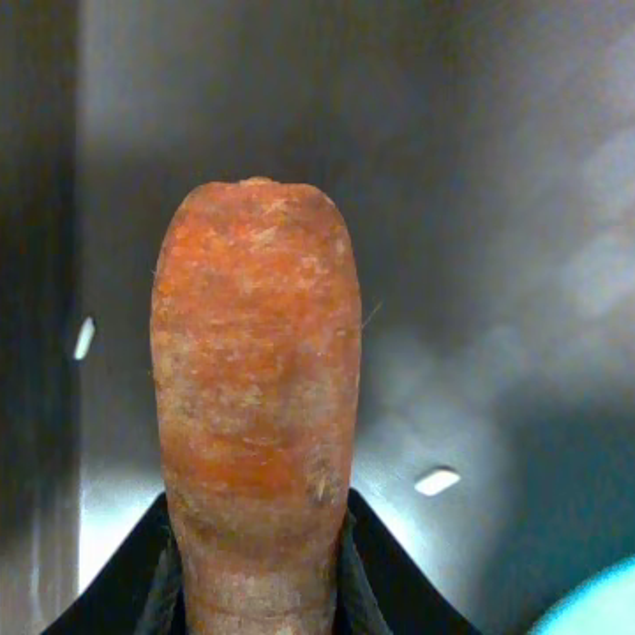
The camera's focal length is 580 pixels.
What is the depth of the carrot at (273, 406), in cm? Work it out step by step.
Actual size ≈ 2.6 cm
Edge pixels: (157, 406), (357, 406)
Apparent size = 357 − 157 = 200 px
Depth = focal length × actual size / apparent size = 580 × 2.6 / 200 = 7.5 cm
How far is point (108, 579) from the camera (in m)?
0.065
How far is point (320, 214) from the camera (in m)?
0.072
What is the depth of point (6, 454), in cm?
10.2
